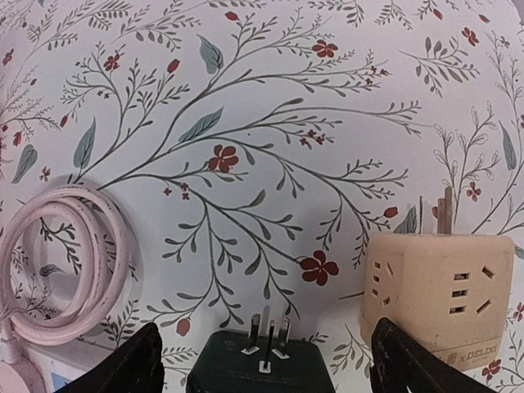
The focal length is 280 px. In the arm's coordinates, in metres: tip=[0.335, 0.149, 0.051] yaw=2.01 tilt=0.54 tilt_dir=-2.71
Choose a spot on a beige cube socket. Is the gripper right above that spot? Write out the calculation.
Beige cube socket: at (438, 286)
Going straight down, the gripper lands at: (265, 307)
Offset right in the picture ≈ 0.060 m
Offset up in the picture ≈ 0.017 m
Picture right, in the arm's axes = (cos(yaw), sin(yaw)) = (cos(2.01), sin(2.01)) = (-0.425, 0.905)
Picture up, in the arm's axes = (-sin(yaw), cos(yaw)) = (-0.905, -0.425)
Move = offset right × picture right + offset up × picture up = 0.060 × (-0.425, 0.905) + 0.017 × (-0.905, -0.425) = (-0.041, 0.047) m
New position = tip + move = (0.335, 0.149) + (-0.041, 0.047) = (0.294, 0.196) m
Length of the move = √((-0.041)² + 0.047²) = 0.062 m
Lined up (within 0.02 m)? 0.062 ≥ 0.02, so no
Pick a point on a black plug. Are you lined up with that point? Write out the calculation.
Black plug: at (262, 367)
Going straight down, the gripper lands at: (265, 307)
Offset right in the picture ≈ -0.002 m
Offset up in the picture ≈ -0.019 m
Picture right, in the arm's axes = (cos(yaw), sin(yaw)) = (cos(2.01), sin(2.01)) = (-0.425, 0.905)
Picture up, in the arm's axes = (-sin(yaw), cos(yaw)) = (-0.905, -0.425)
Move = offset right × picture right + offset up × picture up = -0.002 × (-0.425, 0.905) + (-0.019) × (-0.905, -0.425) = (0.018, 0.006) m
New position = tip + move = (0.335, 0.149) + (0.018, 0.006) = (0.353, 0.155) m
Length of the move = √(0.018² + 0.006²) = 0.019 m
Lined up (within 0.02 m)? 0.019 < 0.02, so yes
